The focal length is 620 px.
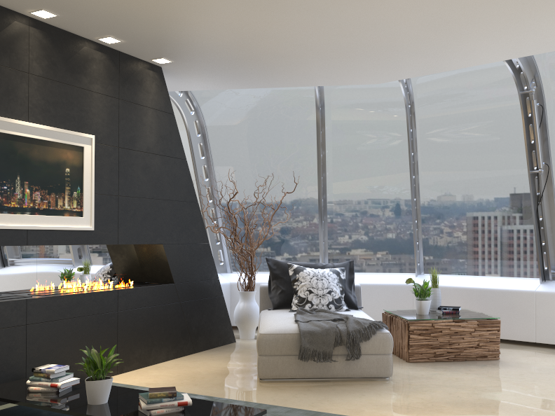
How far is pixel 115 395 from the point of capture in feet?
13.3

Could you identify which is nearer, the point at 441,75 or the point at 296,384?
the point at 296,384

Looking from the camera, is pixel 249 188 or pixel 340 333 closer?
pixel 340 333

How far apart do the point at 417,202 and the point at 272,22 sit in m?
3.95

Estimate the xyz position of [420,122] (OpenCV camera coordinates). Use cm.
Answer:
(180, -108, 780)

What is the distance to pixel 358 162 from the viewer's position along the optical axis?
8112 mm

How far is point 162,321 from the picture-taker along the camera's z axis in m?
6.11

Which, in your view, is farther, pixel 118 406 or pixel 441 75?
pixel 441 75

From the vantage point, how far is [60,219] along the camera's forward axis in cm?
502

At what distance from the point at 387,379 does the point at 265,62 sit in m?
3.14

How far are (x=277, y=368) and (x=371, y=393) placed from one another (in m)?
0.84

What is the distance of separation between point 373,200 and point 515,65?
2483 millimetres

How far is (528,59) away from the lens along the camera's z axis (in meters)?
6.52

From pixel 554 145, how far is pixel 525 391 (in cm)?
313

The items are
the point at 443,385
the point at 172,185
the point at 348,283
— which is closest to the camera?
the point at 443,385

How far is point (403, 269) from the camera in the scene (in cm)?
837

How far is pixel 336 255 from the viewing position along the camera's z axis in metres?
8.48

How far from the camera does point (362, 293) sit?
7.94m

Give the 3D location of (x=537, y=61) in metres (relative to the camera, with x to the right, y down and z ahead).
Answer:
(2.76, -1.55, 6.55)

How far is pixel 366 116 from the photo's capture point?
7.94m

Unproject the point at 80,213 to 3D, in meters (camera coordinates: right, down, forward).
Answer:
(-1.63, 0.05, 5.22)

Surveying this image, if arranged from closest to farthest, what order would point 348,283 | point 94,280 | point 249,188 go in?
point 94,280
point 348,283
point 249,188

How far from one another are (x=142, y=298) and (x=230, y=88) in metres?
2.61
